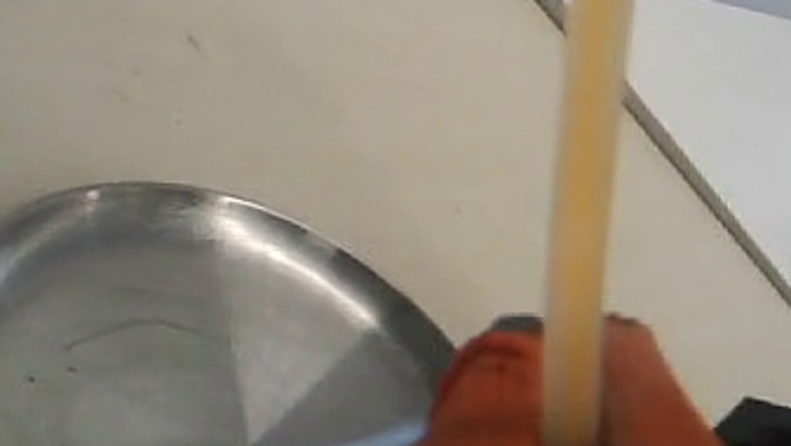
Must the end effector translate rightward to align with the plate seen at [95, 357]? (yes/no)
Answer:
No
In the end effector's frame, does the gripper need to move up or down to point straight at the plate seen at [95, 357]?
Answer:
down
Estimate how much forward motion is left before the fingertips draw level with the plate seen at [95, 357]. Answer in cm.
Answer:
27.5
